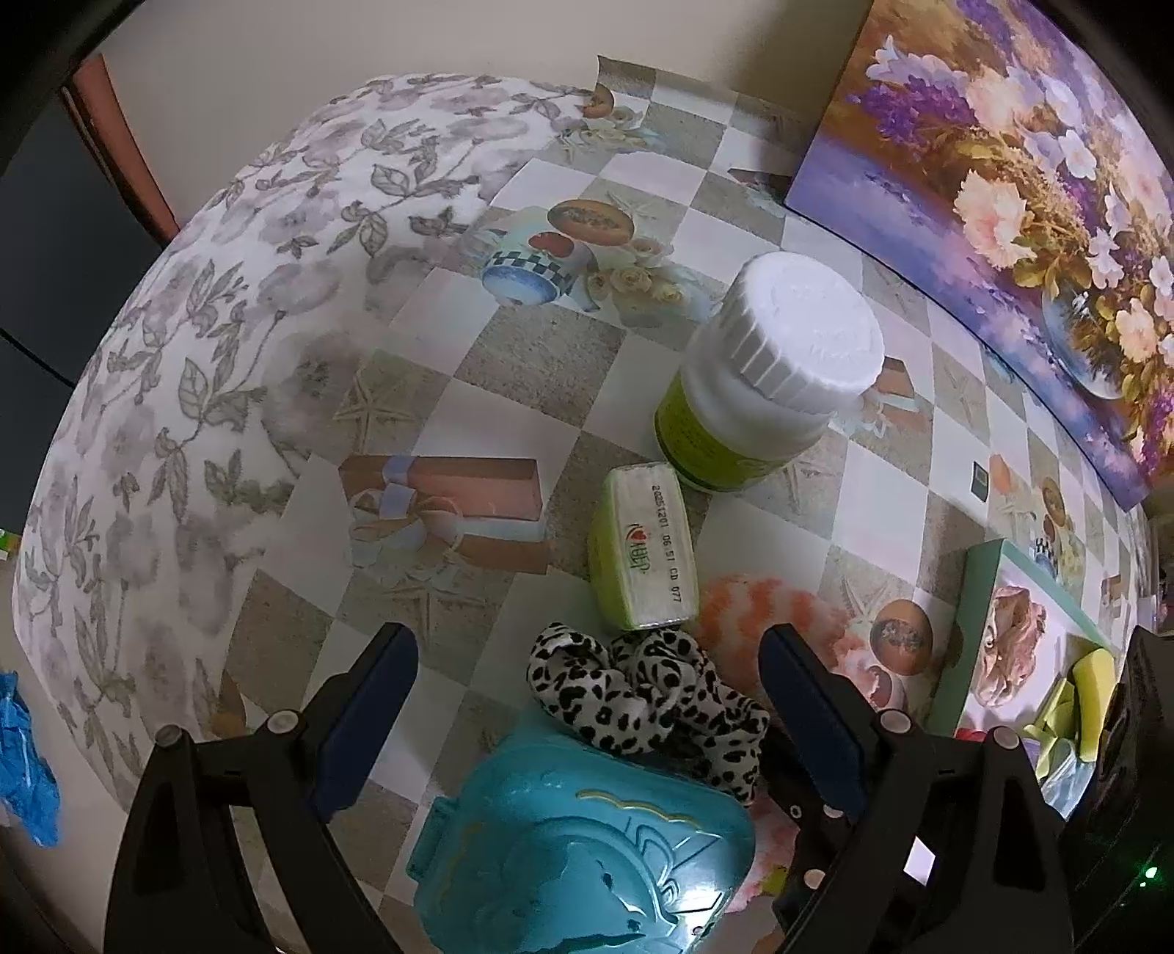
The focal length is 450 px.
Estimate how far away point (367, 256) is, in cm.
21.9
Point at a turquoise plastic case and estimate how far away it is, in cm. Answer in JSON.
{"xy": [587, 859], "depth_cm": 8.1}
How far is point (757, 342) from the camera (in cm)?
10.5
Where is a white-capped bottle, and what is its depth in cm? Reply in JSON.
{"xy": [771, 374], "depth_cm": 10.9}
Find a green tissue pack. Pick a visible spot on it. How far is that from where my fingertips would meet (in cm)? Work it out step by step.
Where the fingertips would meet: at (584, 621), depth ≈ 13.1 cm
Green tissue pack: at (644, 547), depth ≈ 12.6 cm
Ahead = object depth - fingertip depth = 12.6 - 13.1 = -0.5 cm
Right of the fingertips ≈ 1.7 cm
Down from the fingertips ≈ -2.2 cm
Total distance = sqrt(ahead^2 + right^2 + down^2) = sqrt((-0.5)^2 + 1.7^2 + (-2.2)^2) = 2.8 cm
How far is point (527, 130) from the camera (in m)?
0.261
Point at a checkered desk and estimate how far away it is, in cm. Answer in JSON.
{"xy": [513, 366], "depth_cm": 20.6}
